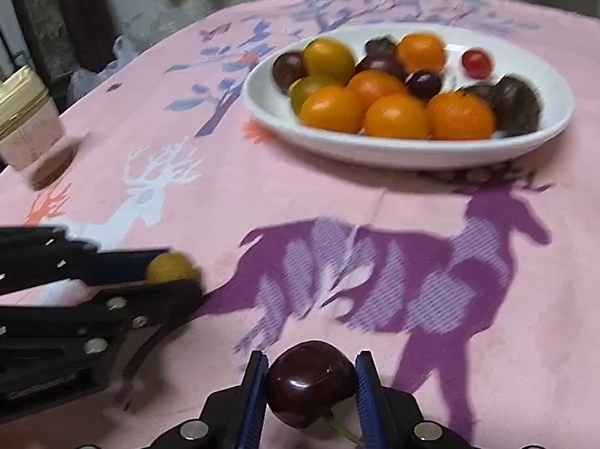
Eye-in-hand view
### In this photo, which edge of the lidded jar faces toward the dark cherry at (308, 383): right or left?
Right.

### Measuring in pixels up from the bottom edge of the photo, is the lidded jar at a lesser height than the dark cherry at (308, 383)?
No.

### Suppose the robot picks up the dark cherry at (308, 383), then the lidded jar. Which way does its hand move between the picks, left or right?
Left.

